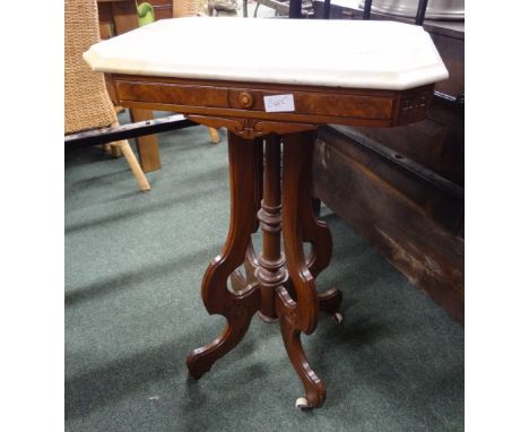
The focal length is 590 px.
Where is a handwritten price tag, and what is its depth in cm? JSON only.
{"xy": [279, 103], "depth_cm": 106.2}
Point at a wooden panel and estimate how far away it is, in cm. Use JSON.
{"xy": [256, 106], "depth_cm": 108.2}
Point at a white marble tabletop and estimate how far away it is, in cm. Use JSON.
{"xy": [277, 51], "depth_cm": 112.0}
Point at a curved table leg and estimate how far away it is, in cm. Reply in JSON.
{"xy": [298, 267], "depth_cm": 138.1}
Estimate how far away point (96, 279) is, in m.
2.00
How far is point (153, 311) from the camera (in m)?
1.84
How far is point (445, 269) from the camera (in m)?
1.73
